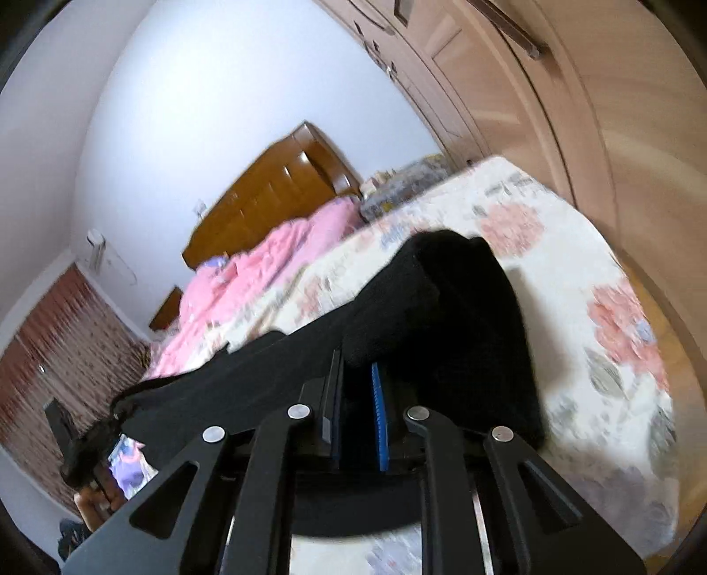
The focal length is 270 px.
the spot at <255, 112> observed depth:
1.5m
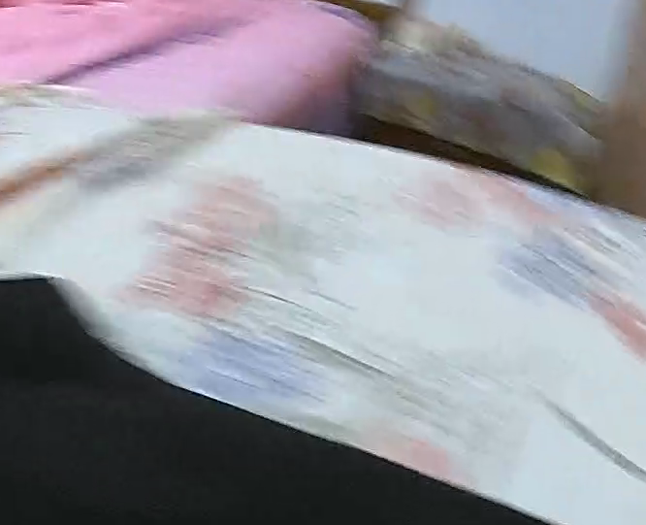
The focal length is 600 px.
the spot at <412, 302> observed depth:
0.3m
